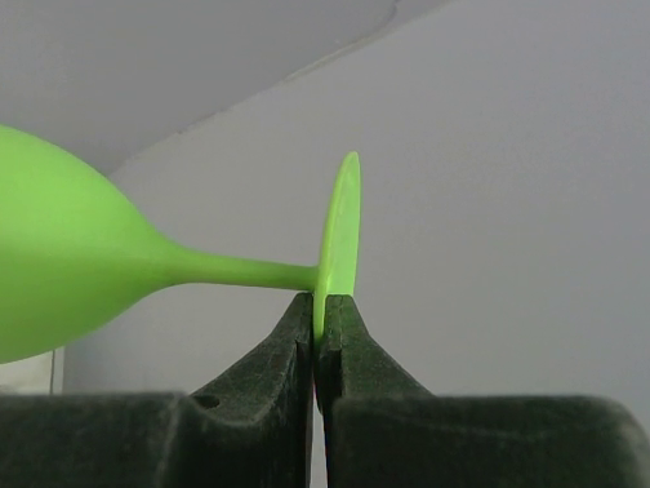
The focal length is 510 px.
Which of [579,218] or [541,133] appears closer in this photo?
[579,218]

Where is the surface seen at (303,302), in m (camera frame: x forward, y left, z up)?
(0.131, 0.005, -0.015)

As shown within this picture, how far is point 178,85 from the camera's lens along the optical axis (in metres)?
0.495

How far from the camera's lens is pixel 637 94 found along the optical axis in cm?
34.2

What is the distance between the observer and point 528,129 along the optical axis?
0.374 metres

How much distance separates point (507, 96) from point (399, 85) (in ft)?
0.312

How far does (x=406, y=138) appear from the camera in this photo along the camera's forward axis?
0.422 metres

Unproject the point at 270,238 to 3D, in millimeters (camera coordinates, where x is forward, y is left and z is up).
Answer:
(465, 50, 5)

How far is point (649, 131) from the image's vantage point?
1.093 feet

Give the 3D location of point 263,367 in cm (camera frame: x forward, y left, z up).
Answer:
(9.0, 1.1, -2.2)

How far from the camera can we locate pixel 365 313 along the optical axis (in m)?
0.403

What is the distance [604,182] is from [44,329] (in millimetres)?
342

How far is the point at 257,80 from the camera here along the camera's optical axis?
1.647 feet

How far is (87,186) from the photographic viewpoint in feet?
0.472

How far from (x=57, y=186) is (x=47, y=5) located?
1.108ft

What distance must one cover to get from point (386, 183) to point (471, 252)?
0.094 m

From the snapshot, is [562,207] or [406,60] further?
[406,60]

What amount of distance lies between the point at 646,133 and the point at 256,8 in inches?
12.35

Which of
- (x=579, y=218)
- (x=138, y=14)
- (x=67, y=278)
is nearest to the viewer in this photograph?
(x=67, y=278)

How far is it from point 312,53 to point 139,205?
0.822 ft

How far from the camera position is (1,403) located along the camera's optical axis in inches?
1.38

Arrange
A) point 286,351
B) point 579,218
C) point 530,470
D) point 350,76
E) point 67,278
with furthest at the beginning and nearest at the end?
1. point 350,76
2. point 579,218
3. point 67,278
4. point 286,351
5. point 530,470
